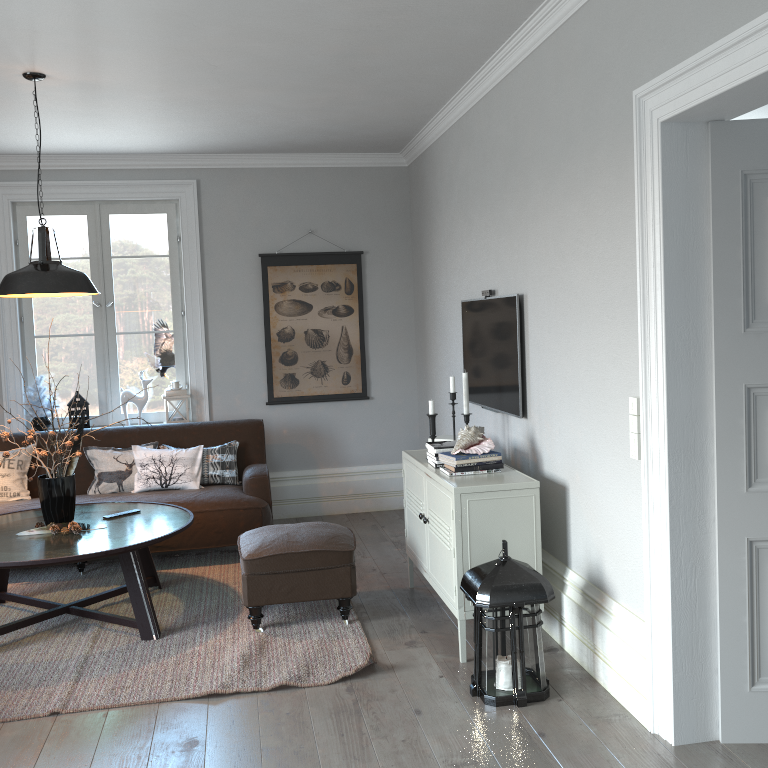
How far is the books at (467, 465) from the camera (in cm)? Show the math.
Edges: (439, 466), (502, 462)
Real size ≈ 29.2 cm
Apparent size = √((502 - 439)² + (466 - 462)²) = 63 px
Focal length ≈ 890 px
Depth = focal length × real size / apparent size = 890 × 29.2 / 63 = 412.5 cm
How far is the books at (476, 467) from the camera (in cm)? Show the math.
Edges: (442, 469), (503, 465)
Real size ≈ 28.5 cm
Apparent size = √((503 - 442)² + (469 - 465)²) = 61 px
Depth = focal length × real size / apparent size = 890 × 28.5 / 61 = 415.8 cm
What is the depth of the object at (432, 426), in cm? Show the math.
Edges: (430, 400), (429, 460)
Real size ≈ 30.8 cm
Apparent size = √((430 - 429)² + (460 - 400)²) = 60 px
Depth = focal length × real size / apparent size = 890 × 30.8 / 60 = 456.9 cm
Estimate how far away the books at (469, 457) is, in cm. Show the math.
Edges: (436, 457), (502, 457)
Real size ≈ 30.3 cm
Apparent size = 502 - 436 = 66 px
Depth = focal length × real size / apparent size = 890 × 30.3 / 66 = 408.6 cm
